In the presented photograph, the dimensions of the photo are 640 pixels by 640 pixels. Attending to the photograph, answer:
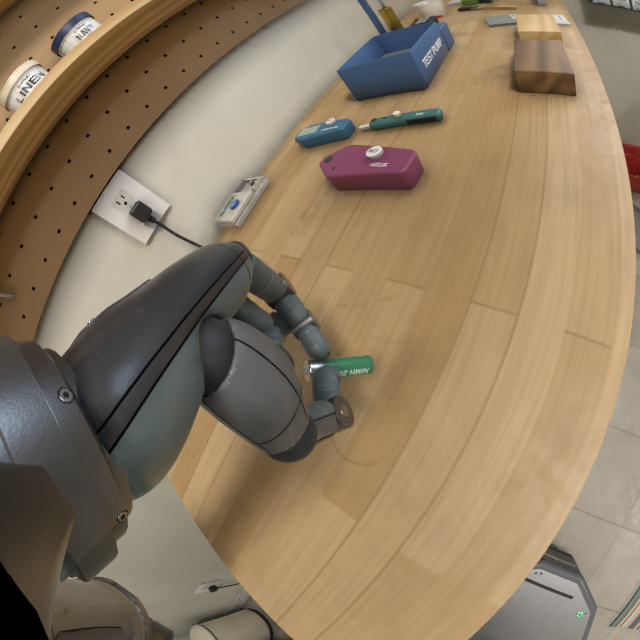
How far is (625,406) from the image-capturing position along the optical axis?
1.874ft

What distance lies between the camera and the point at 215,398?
8.5 centimetres

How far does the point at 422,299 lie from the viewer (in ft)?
0.797

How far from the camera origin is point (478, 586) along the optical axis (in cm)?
12.1

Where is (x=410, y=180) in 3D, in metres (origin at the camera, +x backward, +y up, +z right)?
(-0.284, 0.154, 0.100)

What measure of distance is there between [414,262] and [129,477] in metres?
0.266

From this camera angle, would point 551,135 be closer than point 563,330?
No

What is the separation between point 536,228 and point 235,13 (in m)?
0.675

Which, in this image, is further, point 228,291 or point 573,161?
point 573,161

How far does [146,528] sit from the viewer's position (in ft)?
1.832

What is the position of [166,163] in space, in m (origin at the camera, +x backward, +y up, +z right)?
(-0.412, 0.277, -0.271)

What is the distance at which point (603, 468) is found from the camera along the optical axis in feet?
1.797

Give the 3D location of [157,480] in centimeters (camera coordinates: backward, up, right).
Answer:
(-6.1, -4.3, -4.4)

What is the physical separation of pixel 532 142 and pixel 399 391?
313 mm

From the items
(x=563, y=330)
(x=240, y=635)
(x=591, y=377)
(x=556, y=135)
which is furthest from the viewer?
(x=240, y=635)

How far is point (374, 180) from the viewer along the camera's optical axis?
1.012 feet

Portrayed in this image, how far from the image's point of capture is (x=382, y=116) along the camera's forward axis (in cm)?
39.3

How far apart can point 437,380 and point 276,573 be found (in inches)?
9.54

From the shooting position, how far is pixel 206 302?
0.090 metres

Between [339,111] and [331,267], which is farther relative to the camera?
[339,111]

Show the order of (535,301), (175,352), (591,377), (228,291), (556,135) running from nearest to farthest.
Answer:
(175,352) → (228,291) → (591,377) → (535,301) → (556,135)

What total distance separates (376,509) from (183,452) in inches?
11.26

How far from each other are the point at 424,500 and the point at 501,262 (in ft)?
0.658
